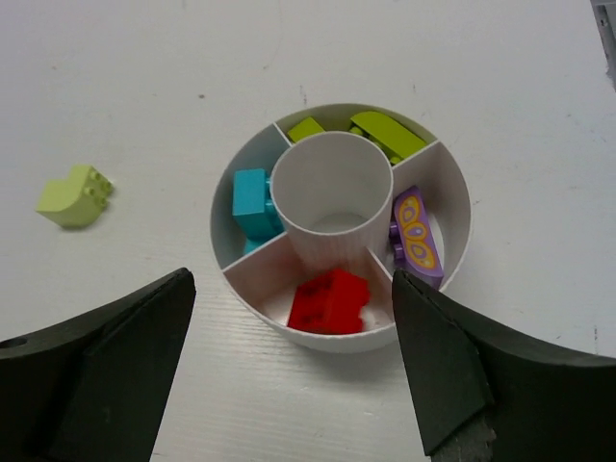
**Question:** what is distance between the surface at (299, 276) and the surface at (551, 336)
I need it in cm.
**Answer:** 17.7 cm

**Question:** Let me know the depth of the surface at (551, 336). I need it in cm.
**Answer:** 25.6 cm

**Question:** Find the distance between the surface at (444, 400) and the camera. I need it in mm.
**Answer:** 96 mm

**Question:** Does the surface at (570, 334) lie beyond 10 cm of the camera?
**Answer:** yes

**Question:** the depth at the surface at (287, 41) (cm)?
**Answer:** 41.1 cm

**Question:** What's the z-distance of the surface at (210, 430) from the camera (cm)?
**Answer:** 26.1 cm

